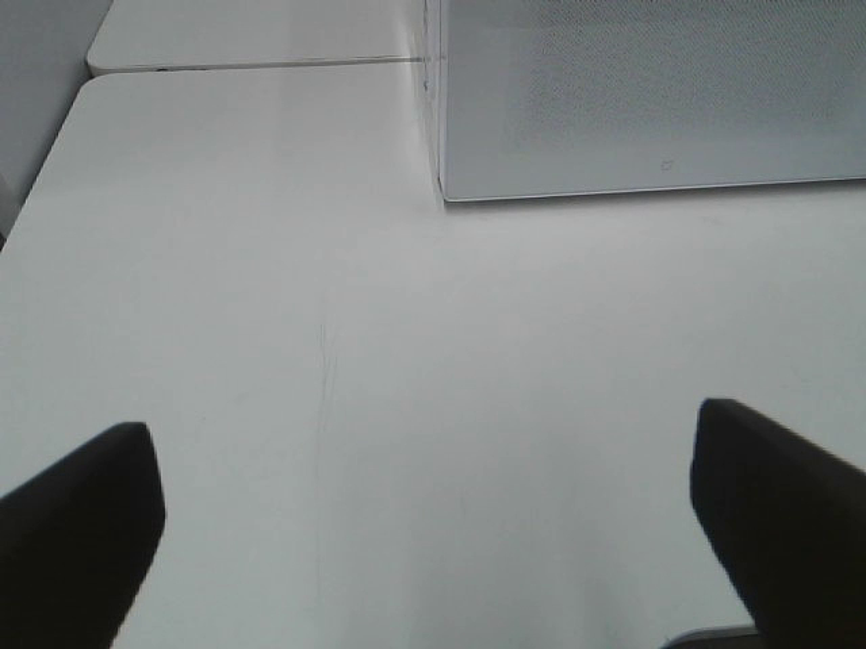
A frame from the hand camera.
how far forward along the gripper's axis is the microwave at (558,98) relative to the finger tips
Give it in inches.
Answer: around 15.1 in
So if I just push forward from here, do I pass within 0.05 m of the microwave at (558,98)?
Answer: no
